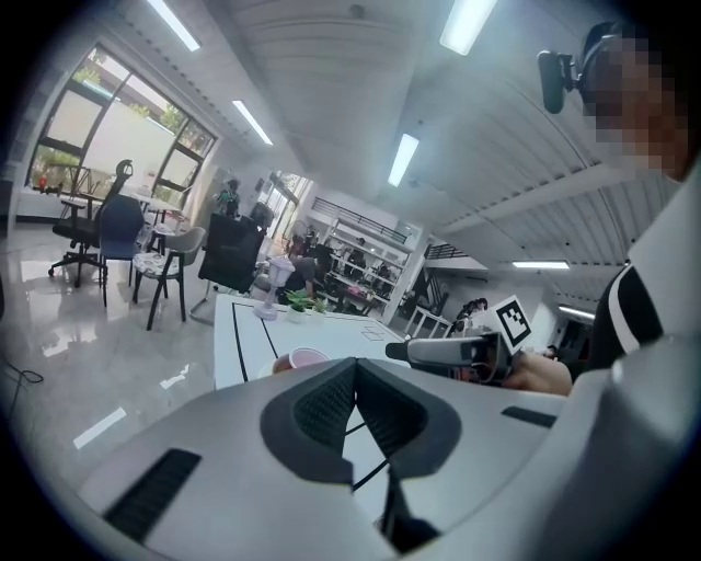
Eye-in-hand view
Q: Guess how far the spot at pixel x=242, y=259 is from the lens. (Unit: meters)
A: The camera is 1.27 m from the spot at pixel x=242, y=259.
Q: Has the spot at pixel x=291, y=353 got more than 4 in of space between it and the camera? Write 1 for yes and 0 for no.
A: 1
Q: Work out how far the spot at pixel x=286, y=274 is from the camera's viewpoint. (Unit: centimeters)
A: Close to 44 cm.
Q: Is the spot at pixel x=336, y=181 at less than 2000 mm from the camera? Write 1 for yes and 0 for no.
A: 0
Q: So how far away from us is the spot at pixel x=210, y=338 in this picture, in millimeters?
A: About 1112 mm from the camera.
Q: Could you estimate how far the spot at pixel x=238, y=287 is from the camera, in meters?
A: The camera is 1.31 m from the spot at pixel x=238, y=287.
